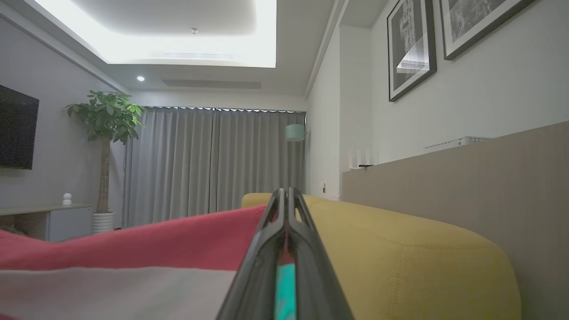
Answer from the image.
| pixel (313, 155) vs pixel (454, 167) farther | pixel (313, 155) |
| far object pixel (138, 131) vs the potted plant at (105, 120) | pixel (138, 131) |
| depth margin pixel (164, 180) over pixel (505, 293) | 3.10 meters |
